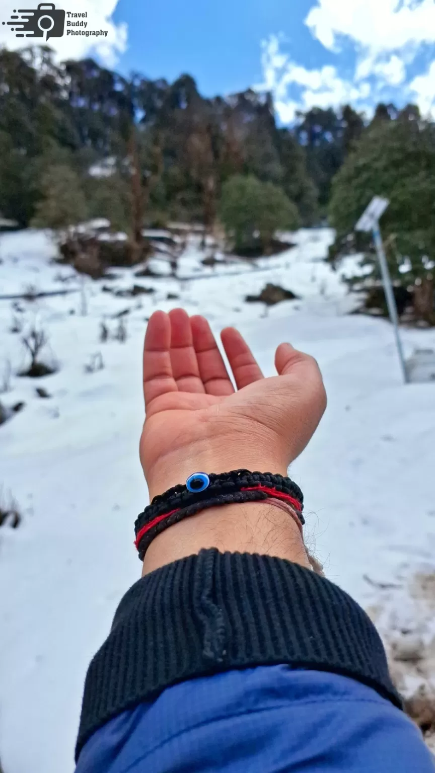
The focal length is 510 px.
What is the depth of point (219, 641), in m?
0.154
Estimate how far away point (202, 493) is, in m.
0.218
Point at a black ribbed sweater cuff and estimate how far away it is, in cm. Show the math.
Location: (227, 630)
Edge pixels: (96, 653), (364, 611)
Size in pixels = √((364 − 96)² + (653 − 611)²) = 271 px
True size ≈ 8.8 cm
Distance from the camera = focal length × true size ÷ size in pixels = 510 × 8.8 ÷ 271 = 16.6 cm
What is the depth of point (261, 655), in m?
0.151
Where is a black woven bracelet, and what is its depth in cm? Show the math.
Location: (212, 497)
Edge pixels: (136, 519), (292, 481)
Size in pixels = √((292 − 136)² + (519 − 481)²) = 161 px
True size ≈ 7.0 cm
Distance from the camera = focal length × true size ÷ size in pixels = 510 × 7.0 ÷ 161 = 22.2 cm
